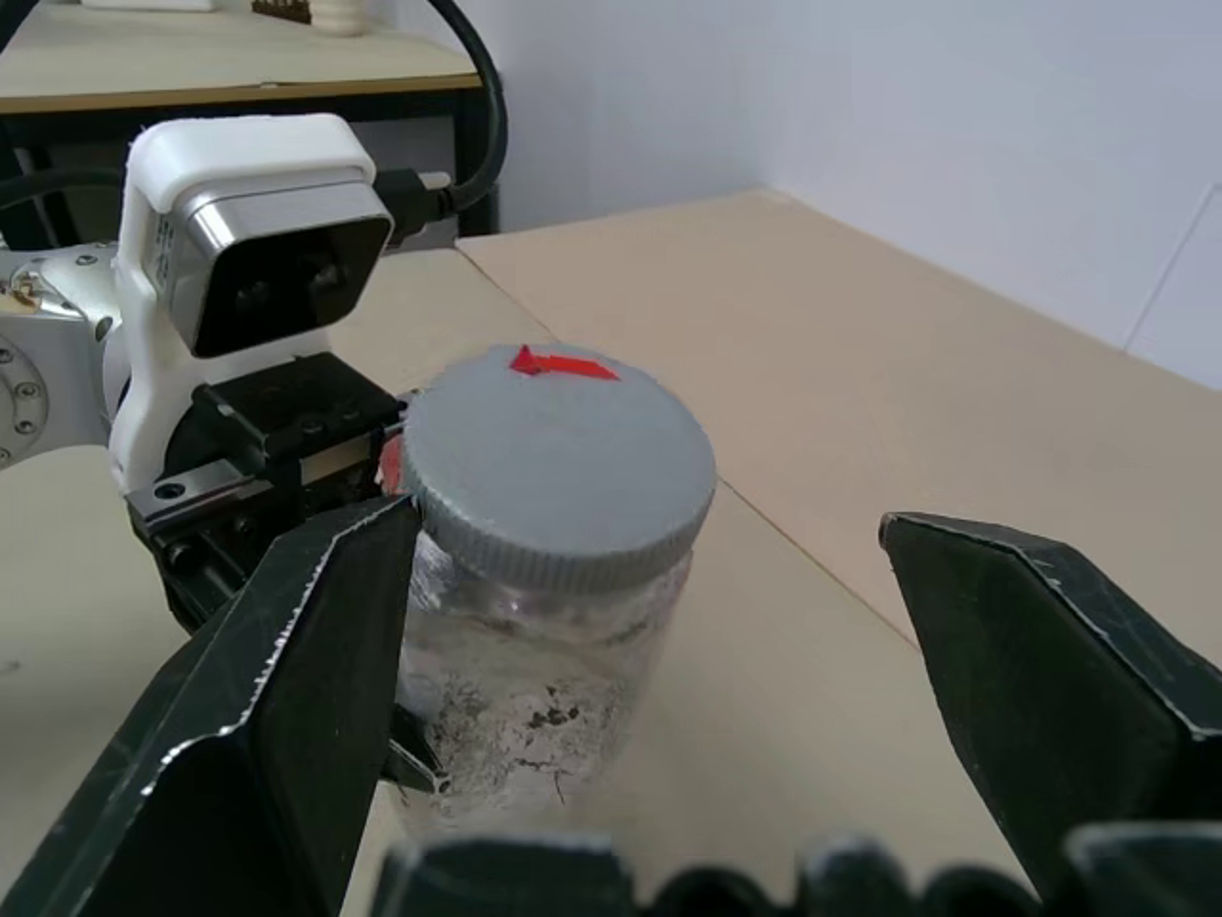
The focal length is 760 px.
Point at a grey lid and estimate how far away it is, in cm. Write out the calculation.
Position in the image: (562, 482)
Endpoints: (403, 469), (715, 469)
Apparent span = 715 - 403 = 312 px
Physical span ~ 4.6 cm
Depth = focal length * physical span / apparent span = 760 * 4.6 / 312 = 11.2 cm
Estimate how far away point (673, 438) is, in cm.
11.9
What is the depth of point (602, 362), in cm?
13.9
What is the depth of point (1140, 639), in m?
0.064
